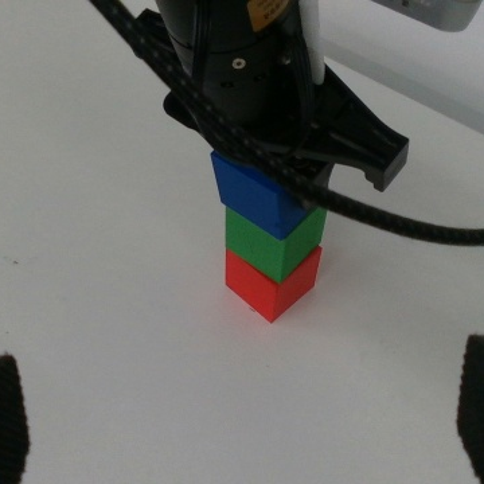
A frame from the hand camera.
<question>From the wrist camera view, how far is the green cube from the fingertips (inches)? Just the number.</question>
<answer>10.8</answer>
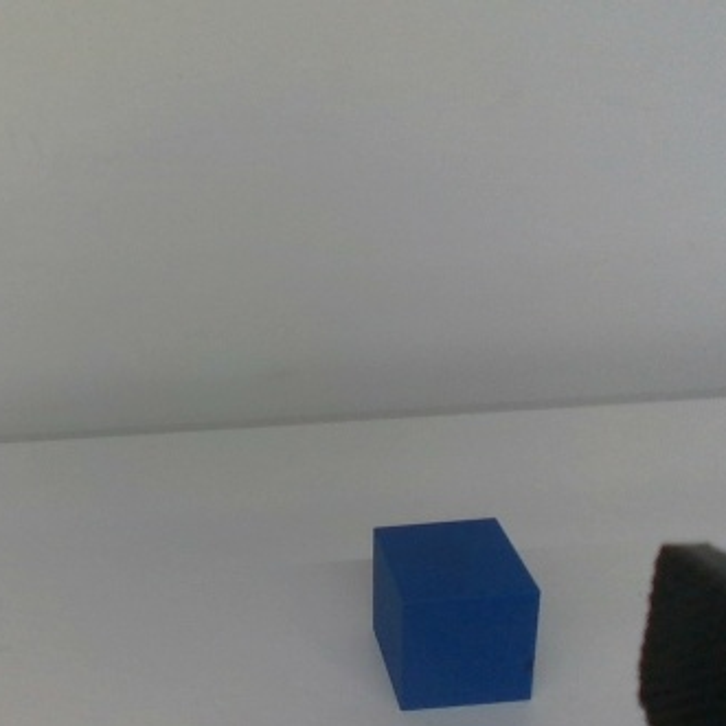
<question>From the wrist camera view, how far is the blue cube from the fingertips (inches)? Just the number.</question>
<answer>9.9</answer>
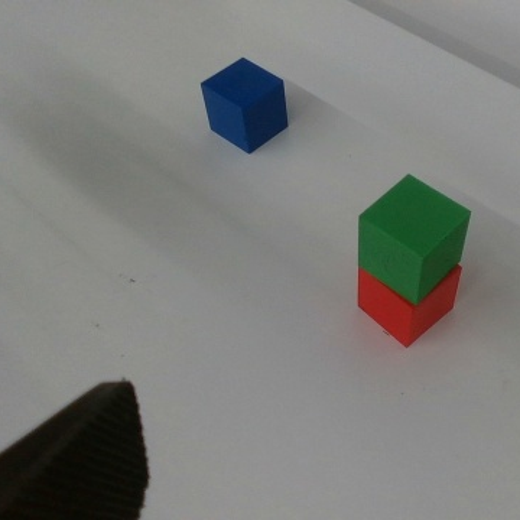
<question>From the wrist camera view, how far is the green cube at [413, 223] from the fingertips (inches)? Just the number.</question>
<answer>10.9</answer>
